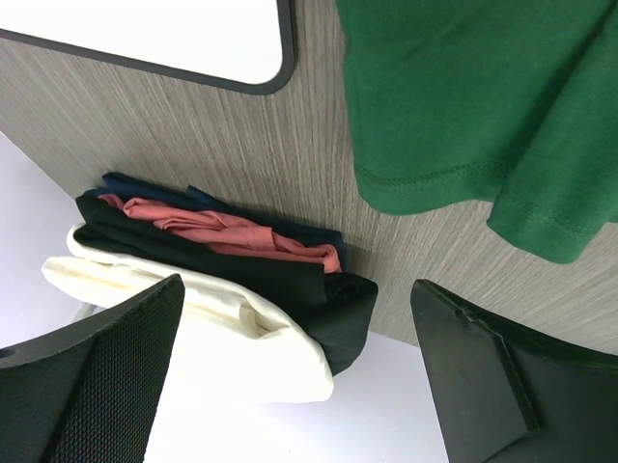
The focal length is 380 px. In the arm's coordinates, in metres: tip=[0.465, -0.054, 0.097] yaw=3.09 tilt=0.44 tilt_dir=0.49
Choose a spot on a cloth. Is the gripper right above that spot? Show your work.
Cloth: pixel (481, 100)
Spot straight below the gripper: (350, 165)
Error right in the picture ~ 0.040 m
Error up in the picture ~ 0.046 m
Picture right, in the arm's axes = (cos(yaw), sin(yaw)) = (cos(3.09), sin(3.09)) = (-0.999, 0.052)
Picture up, in the arm's axes = (-sin(yaw), cos(yaw)) = (-0.052, -0.999)
Move = error right * picture right + error up * picture up = 0.040 * (-0.999, 0.052) + 0.046 * (-0.052, -0.999) = (-0.042, -0.044) m
Target = tip + move = (0.465, -0.054) + (-0.042, -0.044) = (0.423, -0.098) m
Distance to move = sqrt((-0.042)**2 + (-0.044)**2) = 0.061 m
Lined up (within 0.02 m)? 0.061 >= 0.02, so no
